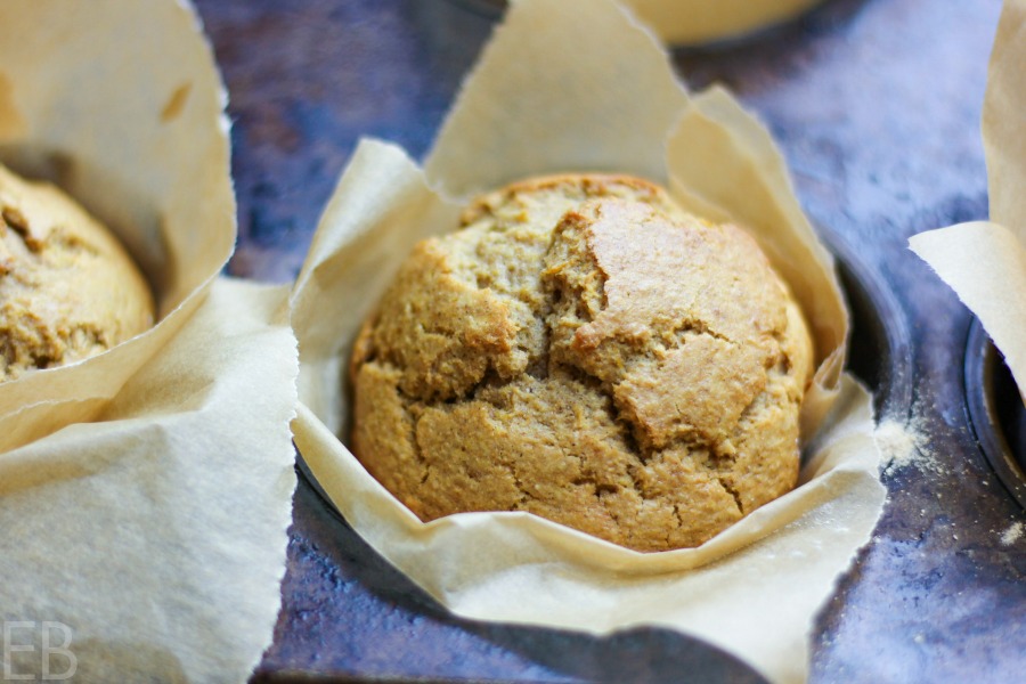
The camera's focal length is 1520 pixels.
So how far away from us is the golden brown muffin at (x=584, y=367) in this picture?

Around 20.8 cm.

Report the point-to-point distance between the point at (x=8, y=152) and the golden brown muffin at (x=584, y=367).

Around 10.4 cm.

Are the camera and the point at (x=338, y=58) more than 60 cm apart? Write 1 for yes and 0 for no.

0

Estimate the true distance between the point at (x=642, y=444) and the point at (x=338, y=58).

Around 10.9 cm.

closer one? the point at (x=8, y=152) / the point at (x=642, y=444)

The point at (x=642, y=444).

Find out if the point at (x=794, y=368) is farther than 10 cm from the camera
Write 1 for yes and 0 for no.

1

